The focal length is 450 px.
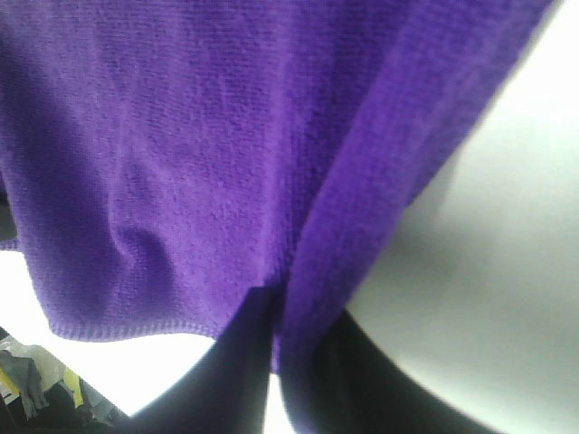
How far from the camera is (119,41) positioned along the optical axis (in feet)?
0.373

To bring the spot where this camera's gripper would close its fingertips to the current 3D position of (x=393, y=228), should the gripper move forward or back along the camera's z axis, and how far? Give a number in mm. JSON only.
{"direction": "back", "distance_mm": 25}

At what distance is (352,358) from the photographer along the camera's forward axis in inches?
3.21

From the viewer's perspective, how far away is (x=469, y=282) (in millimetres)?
94

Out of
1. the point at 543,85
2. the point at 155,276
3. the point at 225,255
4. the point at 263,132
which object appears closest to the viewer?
the point at 543,85

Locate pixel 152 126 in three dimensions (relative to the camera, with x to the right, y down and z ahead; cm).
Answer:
(-3.6, -2.0, 11.9)

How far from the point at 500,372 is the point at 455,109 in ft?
0.192

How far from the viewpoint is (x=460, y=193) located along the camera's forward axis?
0.285ft

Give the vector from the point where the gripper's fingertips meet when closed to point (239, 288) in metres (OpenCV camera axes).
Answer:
(-0.015, -0.006, 0.009)

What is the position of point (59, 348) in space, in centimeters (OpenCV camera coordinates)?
(-12.8, 8.2, 25.5)

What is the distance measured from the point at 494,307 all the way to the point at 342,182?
1.59 inches

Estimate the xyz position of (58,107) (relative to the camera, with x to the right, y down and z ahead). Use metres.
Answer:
(-0.071, -0.029, 0.139)

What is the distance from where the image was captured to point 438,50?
2.98 inches

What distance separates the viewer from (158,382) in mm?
200

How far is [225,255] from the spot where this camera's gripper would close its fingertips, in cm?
2.5

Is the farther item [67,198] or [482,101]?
[67,198]

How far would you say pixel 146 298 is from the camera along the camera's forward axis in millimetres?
152

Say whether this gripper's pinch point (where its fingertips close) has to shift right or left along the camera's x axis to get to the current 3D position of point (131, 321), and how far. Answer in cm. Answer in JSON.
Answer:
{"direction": "left", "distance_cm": 5.4}

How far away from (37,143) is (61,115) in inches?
0.55

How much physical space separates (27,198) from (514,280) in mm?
145

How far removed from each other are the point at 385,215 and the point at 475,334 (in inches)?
1.32

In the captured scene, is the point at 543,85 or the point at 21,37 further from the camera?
the point at 21,37

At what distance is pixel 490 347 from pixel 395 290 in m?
0.022

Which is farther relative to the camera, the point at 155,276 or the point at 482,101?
the point at 155,276

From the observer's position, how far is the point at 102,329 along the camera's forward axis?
15.9 centimetres

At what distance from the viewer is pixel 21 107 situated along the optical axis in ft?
0.464

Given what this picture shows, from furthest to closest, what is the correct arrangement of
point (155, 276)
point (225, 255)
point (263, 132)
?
point (155, 276) > point (225, 255) > point (263, 132)
